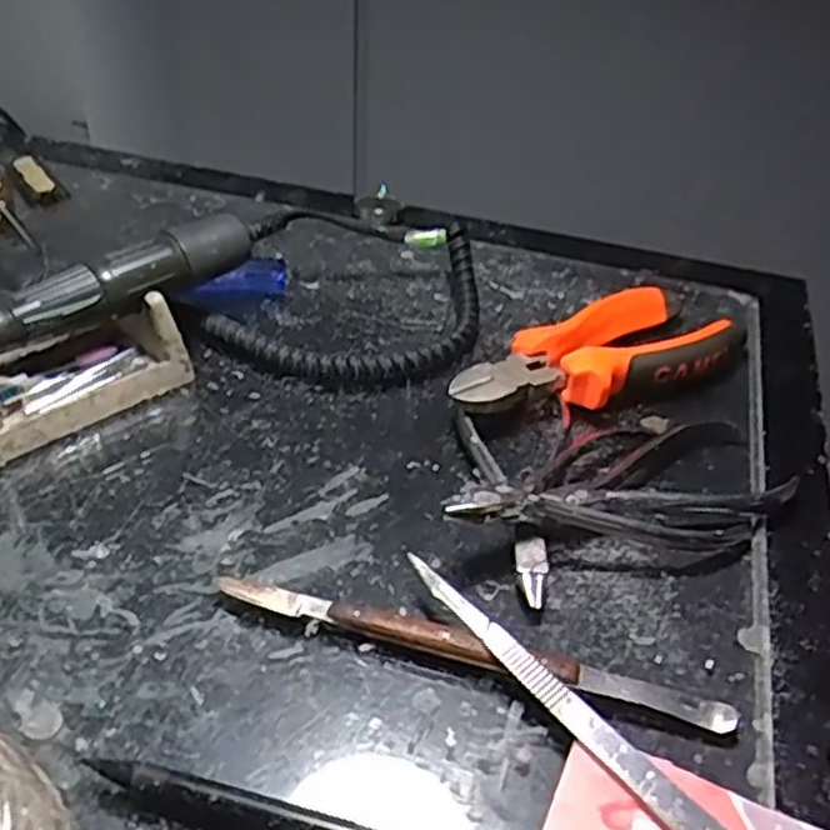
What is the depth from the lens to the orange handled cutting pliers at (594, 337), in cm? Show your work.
Opposite edges: (457, 402), (728, 317)
Physical size parallel to the image plane ≈ 13.2 cm
Apparent size = √((728 - 457)² + (402 - 317)²) = 284 px
Focal length ≈ 860 px
Distance from the camera = focal length · physical size / apparent size = 860 · 13.2 / 284 = 40.0 cm
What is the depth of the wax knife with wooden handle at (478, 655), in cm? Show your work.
Opposite edges: (216, 581), (739, 721)
Physical size parallel to the image plane ≈ 18.0 cm
Apparent size = √((739 - 216)² + (721 - 581)²) = 541 px
Distance from the camera = focal length · physical size / apparent size = 860 · 18.0 / 541 = 28.6 cm
